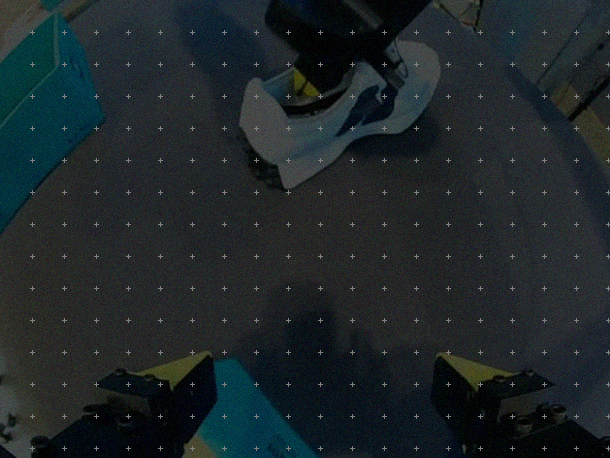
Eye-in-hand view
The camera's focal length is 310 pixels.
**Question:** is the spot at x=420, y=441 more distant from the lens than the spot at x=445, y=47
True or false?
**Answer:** False.

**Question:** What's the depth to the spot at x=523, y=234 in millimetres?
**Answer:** 312 mm.

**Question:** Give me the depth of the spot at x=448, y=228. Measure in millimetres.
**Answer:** 318 mm.

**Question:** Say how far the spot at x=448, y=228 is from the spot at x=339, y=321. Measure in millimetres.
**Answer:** 159 mm.

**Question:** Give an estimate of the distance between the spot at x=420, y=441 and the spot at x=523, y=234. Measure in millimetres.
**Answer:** 274 mm.

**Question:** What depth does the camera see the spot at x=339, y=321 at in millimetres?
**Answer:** 292 mm.

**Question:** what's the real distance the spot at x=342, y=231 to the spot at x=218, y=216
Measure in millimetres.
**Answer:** 138 mm.

